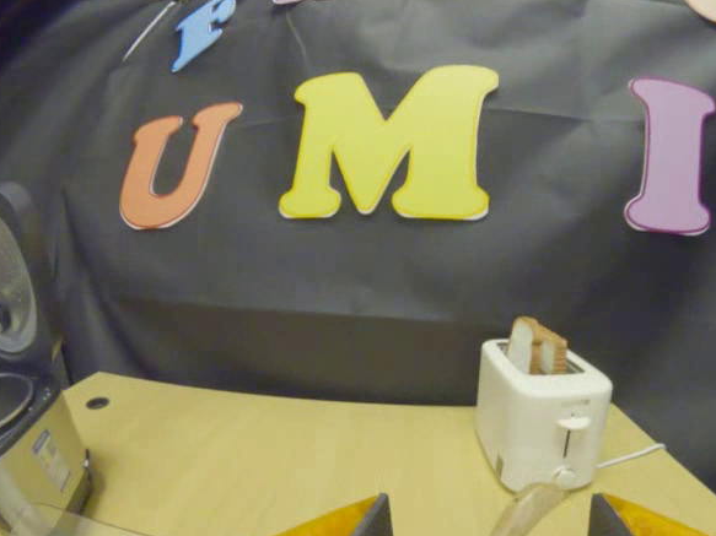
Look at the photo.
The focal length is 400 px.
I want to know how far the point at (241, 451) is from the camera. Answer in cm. 52 centimeters
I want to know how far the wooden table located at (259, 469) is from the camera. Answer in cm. 47 centimeters
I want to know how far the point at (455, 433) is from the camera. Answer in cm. 54 centimeters
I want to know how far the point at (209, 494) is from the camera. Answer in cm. 40 centimeters
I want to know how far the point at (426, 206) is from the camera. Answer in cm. 63 centimeters
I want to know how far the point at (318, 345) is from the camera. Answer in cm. 69 centimeters
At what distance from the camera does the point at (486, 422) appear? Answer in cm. 45 centimeters
